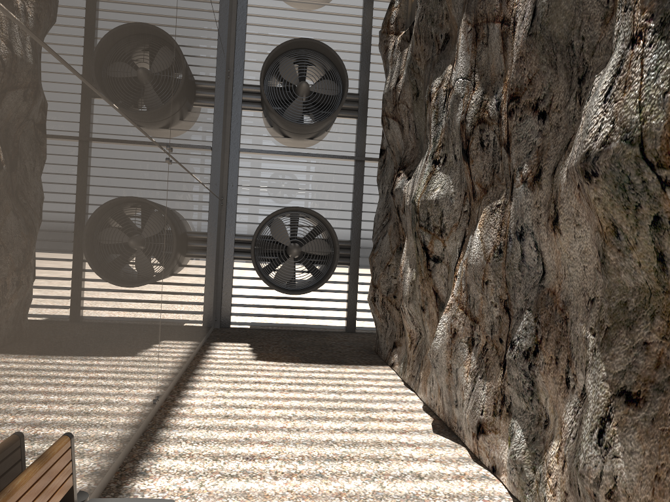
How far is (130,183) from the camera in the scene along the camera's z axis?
4105mm

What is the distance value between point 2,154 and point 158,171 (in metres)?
2.95

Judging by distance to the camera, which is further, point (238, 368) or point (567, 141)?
point (238, 368)

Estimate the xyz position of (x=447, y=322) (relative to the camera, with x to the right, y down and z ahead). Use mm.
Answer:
(1081, 686, 5557)

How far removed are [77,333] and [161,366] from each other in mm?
2734

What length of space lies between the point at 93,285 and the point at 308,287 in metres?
7.60

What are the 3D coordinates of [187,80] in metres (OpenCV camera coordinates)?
(-1.62, -1.88, 6.38)

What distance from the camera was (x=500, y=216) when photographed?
15.9 ft

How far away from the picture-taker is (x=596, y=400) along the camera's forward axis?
3089 mm

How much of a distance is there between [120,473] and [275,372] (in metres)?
3.67

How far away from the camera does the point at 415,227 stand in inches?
262

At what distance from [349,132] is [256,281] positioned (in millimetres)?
3629

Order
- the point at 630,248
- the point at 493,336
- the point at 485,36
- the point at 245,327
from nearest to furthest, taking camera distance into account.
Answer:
the point at 630,248 → the point at 493,336 → the point at 485,36 → the point at 245,327

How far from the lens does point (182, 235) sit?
660 centimetres

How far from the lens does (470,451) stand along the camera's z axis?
5.10m

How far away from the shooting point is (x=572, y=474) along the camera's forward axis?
334 cm

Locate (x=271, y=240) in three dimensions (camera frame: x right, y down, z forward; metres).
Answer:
(-1.28, -0.21, 11.79)

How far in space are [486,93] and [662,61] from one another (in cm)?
272

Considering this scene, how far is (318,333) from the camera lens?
11.6m

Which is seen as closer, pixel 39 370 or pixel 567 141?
pixel 39 370

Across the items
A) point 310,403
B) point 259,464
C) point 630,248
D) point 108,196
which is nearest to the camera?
point 630,248

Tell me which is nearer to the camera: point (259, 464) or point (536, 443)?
point (536, 443)

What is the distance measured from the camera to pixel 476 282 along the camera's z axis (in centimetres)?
511
